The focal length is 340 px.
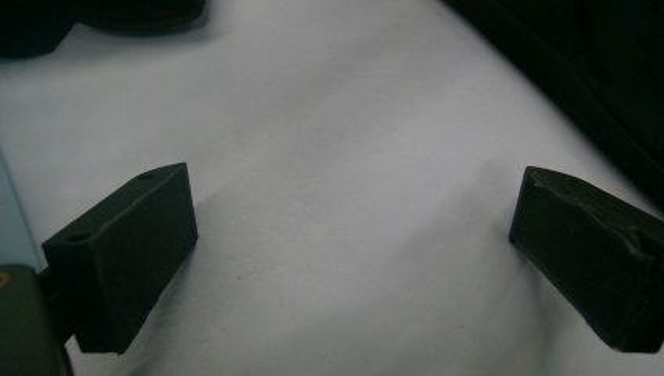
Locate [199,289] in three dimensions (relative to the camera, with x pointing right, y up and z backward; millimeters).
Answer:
(-36, -27, -91)

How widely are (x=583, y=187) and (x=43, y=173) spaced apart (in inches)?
5.84

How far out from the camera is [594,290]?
0.06 m

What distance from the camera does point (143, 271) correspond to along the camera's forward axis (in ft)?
0.22

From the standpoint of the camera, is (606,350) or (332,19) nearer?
(606,350)

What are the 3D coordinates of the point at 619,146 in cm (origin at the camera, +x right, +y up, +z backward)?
(9.5, 1.4, -11.2)

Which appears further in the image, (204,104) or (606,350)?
(204,104)

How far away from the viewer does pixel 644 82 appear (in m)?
0.12

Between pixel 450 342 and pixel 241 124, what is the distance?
0.09m

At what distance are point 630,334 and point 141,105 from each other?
140 mm

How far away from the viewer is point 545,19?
0.13 meters

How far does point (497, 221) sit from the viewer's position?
101 mm

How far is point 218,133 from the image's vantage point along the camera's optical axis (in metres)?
0.11

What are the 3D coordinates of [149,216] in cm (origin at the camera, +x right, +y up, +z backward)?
(-3.7, -0.6, -6.9)

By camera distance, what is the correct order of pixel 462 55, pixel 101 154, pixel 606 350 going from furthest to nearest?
1. pixel 462 55
2. pixel 101 154
3. pixel 606 350

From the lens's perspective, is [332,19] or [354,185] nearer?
[354,185]

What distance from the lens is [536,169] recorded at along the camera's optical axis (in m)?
0.08

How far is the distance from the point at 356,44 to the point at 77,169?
104 mm

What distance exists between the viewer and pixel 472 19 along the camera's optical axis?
13.7 centimetres

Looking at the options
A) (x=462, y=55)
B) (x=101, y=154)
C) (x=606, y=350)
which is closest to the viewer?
(x=606, y=350)

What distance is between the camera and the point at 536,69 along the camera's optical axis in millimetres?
126

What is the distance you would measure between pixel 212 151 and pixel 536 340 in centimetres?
10.7

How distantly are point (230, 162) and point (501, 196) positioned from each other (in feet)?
0.28
